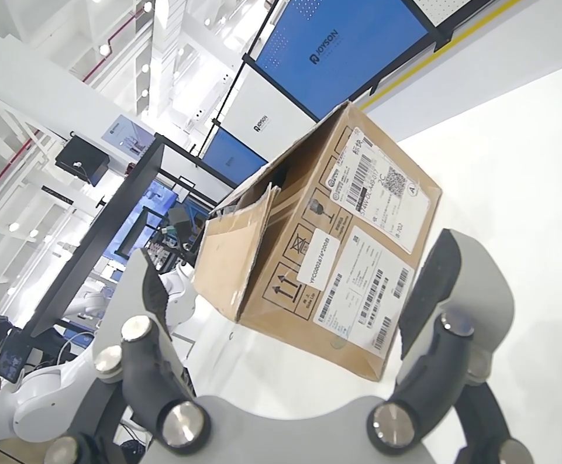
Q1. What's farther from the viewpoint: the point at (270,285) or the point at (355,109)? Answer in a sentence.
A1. From the camera's viewpoint, the farther of the point at (270,285) and the point at (355,109) is the point at (355,109).

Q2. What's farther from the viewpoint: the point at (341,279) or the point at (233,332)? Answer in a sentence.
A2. From the camera's viewpoint, the farther of the point at (341,279) and the point at (233,332) is the point at (233,332).

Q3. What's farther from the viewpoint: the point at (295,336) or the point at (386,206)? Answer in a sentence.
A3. From the camera's viewpoint, the farther of the point at (295,336) and the point at (386,206) is the point at (386,206).

